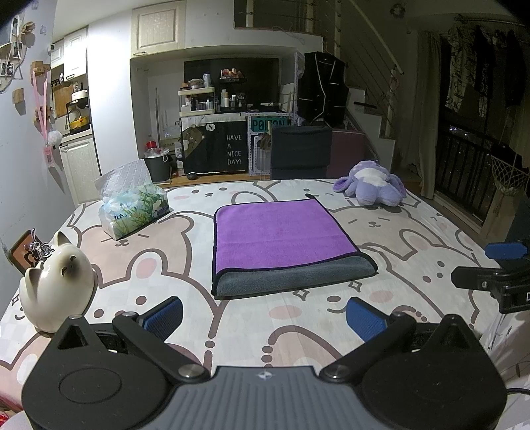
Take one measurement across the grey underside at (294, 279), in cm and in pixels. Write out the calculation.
Actual span ≈ 3.8 cm
Edges: (293, 267), (296, 289)
Apparent span = √((296 − 293)² + (289 − 267)²) = 22 px
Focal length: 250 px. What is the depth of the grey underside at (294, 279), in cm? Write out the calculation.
Depth = focal length × actual span / apparent span = 250 × 3.8 / 22 = 43.2 cm
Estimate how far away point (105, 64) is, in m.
1.361
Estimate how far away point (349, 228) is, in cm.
56.6
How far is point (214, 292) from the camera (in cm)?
37.7
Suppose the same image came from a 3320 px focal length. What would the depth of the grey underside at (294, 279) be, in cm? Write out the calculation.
Depth = focal length × actual span / apparent span = 3320 × 3.8 / 22 = 573.5 cm
